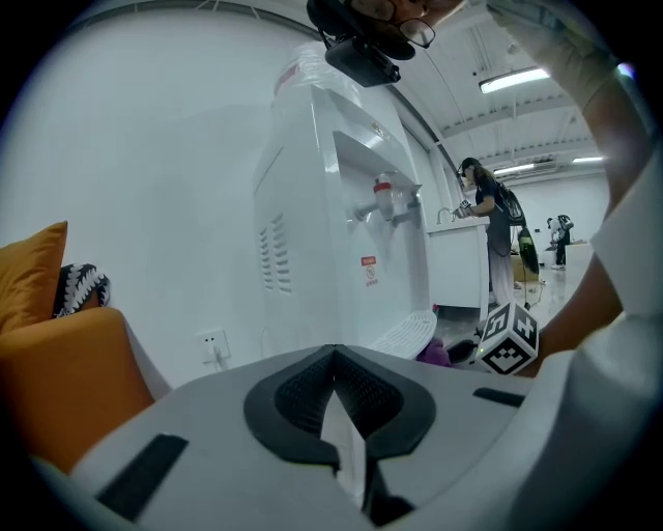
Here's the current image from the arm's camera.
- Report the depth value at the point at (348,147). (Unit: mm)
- ~186mm
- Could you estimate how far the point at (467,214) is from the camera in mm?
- ~908mm
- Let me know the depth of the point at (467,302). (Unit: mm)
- ~878mm
